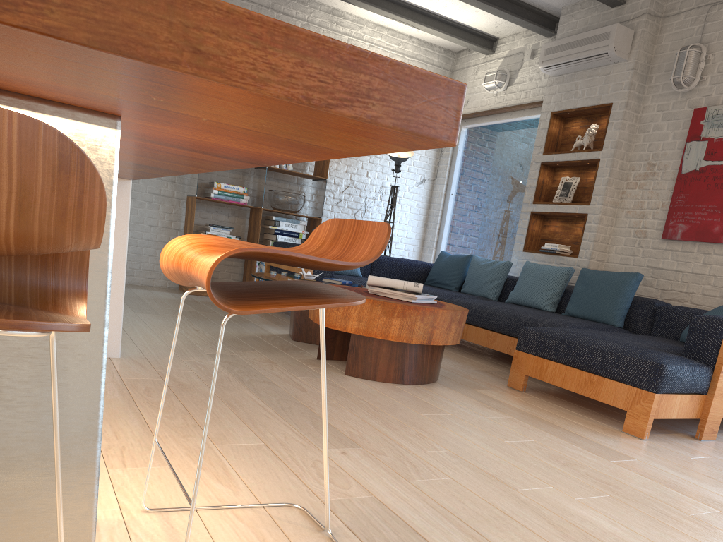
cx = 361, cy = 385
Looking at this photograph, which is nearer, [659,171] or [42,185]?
[42,185]

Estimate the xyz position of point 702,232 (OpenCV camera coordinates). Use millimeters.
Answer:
(2478, -1115, 4478)

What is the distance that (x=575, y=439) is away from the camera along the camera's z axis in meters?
2.84

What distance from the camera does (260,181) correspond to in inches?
243

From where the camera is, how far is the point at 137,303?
4.90 m

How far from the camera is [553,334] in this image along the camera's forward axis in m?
3.58

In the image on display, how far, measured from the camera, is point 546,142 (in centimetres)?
563

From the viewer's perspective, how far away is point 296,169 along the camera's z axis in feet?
21.6

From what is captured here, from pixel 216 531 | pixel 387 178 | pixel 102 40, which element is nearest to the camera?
pixel 102 40

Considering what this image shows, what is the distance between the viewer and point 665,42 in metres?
4.81

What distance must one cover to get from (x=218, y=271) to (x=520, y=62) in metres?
3.73

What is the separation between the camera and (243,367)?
3.25m

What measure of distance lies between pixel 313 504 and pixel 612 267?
171 inches

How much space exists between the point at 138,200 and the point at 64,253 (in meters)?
5.68

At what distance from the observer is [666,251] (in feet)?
15.6

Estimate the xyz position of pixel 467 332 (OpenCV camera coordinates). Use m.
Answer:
(0.84, -0.42, 4.90)

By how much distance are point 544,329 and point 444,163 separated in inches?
167

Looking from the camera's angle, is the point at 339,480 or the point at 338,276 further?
the point at 338,276

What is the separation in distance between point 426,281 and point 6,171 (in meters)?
6.12

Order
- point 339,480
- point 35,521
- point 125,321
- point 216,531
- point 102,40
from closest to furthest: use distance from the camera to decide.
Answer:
point 102,40, point 35,521, point 216,531, point 339,480, point 125,321

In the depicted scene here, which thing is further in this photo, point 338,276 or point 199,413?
point 338,276

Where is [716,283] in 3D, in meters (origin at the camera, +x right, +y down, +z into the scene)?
(2.55, -0.73, 4.41)

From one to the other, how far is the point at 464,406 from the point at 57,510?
246cm
